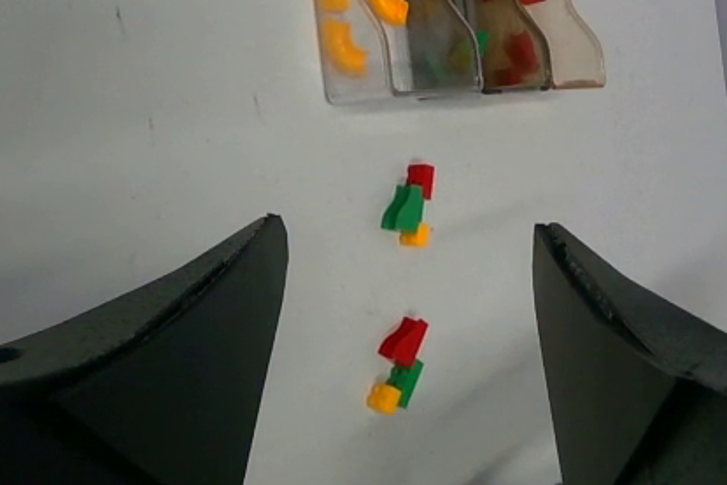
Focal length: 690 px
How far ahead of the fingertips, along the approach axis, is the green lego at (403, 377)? 3.5 inches
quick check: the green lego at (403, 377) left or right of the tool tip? Left
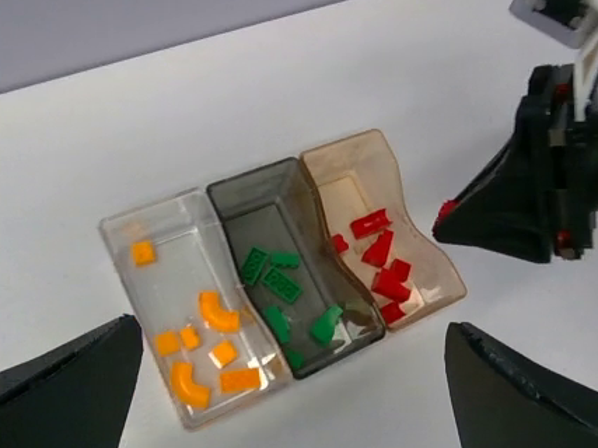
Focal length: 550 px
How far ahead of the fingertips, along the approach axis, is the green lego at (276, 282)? 7.9 inches
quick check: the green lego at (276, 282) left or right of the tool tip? Left
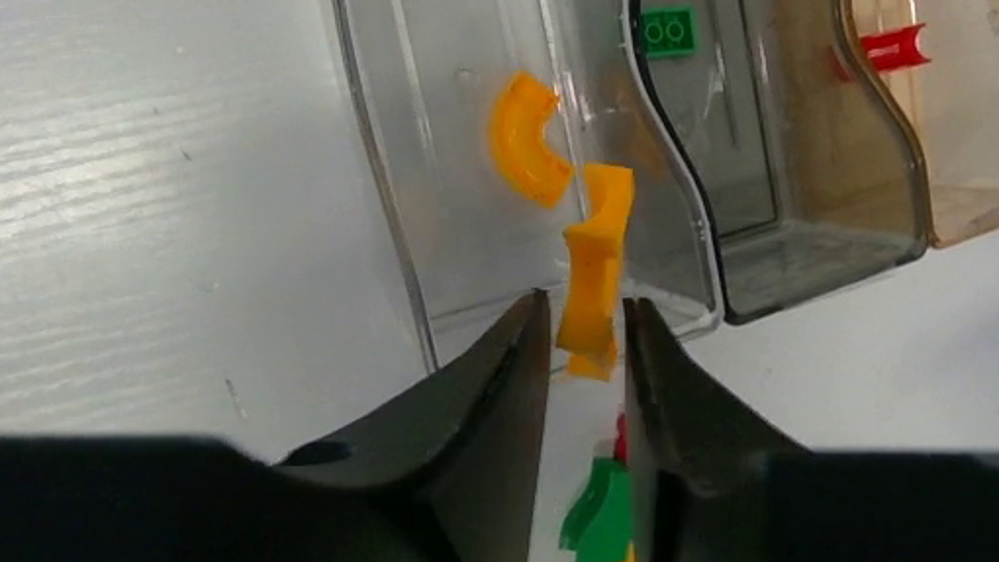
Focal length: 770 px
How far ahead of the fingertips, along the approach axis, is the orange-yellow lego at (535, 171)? 3.3 inches
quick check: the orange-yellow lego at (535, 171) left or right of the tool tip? Left
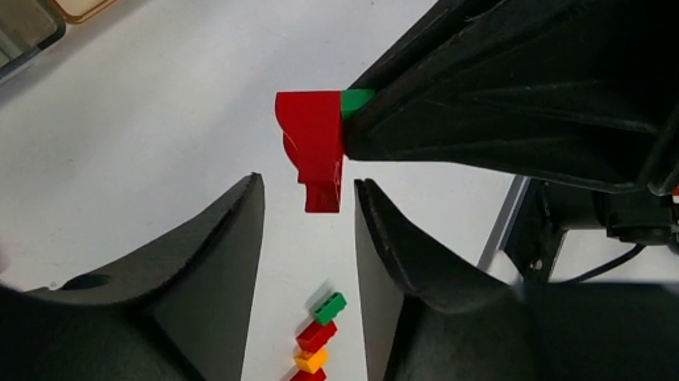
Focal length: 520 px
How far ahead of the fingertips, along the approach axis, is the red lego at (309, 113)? 0.5 inches
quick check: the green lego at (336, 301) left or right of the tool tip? Right
